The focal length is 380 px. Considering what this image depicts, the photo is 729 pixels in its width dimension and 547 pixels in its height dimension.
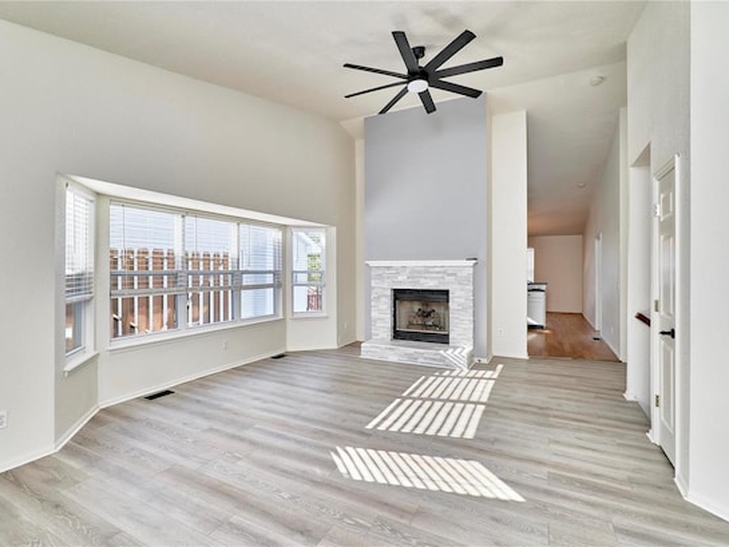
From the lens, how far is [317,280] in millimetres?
6284

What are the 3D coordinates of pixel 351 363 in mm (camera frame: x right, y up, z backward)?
(-201, -1275, -5344)

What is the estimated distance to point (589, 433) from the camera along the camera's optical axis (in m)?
3.10

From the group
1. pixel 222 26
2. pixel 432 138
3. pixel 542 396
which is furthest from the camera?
pixel 432 138

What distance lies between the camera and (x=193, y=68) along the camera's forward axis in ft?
12.5

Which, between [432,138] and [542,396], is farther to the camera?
[432,138]

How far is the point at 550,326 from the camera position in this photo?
351 inches

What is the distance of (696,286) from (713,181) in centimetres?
59

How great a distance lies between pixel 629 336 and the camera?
156 inches

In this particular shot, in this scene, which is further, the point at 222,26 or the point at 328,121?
the point at 328,121

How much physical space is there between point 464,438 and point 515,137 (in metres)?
4.63

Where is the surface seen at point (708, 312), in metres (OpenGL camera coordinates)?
(1.91, -0.22, -2.20)

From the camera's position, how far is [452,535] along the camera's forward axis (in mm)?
1886

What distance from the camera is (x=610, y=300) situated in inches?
266

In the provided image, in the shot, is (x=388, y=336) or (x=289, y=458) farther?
(x=388, y=336)

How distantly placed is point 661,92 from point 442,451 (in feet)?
10.2

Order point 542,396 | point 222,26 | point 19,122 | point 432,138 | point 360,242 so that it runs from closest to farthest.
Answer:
1. point 19,122
2. point 222,26
3. point 542,396
4. point 432,138
5. point 360,242

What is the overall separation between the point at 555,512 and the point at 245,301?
176 inches

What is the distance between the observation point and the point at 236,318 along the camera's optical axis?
5297 mm

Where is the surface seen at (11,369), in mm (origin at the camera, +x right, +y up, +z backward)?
(-2517, -687, -2559)

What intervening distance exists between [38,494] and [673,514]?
3.63 m

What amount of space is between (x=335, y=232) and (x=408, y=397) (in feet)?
10.4

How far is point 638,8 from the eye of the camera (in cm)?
342
